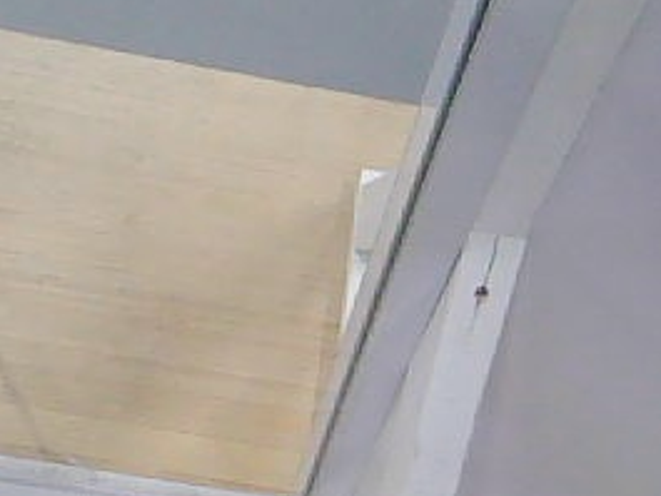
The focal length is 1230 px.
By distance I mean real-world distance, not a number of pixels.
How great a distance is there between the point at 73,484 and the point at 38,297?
20.6 centimetres

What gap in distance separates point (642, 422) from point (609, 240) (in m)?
0.193

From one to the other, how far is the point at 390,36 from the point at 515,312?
90.2 centimetres

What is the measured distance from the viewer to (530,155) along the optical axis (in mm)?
582

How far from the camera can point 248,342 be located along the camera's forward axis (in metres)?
1.227

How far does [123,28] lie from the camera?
148.1 cm

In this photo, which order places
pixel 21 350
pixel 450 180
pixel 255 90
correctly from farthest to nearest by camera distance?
pixel 255 90 → pixel 21 350 → pixel 450 180

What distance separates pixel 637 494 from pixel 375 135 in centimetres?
64.3

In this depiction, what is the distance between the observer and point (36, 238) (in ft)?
4.116

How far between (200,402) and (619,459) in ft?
1.561

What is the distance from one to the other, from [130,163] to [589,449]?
67.9 cm

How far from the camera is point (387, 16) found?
61.39 inches

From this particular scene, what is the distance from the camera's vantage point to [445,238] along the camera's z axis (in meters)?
0.632

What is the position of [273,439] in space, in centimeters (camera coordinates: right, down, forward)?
(-5.4, 18.4, 117.1)

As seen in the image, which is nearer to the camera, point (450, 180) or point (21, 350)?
point (450, 180)

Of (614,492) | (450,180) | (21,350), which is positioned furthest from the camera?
(21,350)

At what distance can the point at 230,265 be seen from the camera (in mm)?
1275

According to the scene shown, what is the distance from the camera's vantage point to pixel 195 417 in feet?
3.840

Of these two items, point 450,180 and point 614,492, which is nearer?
point 450,180

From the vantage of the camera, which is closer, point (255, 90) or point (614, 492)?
point (614, 492)

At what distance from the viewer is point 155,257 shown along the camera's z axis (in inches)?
49.82

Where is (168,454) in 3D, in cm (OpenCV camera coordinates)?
(-15.1, 19.4, 114.4)

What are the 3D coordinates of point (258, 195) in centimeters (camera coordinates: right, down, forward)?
(-7.8, -5.6, 133.3)
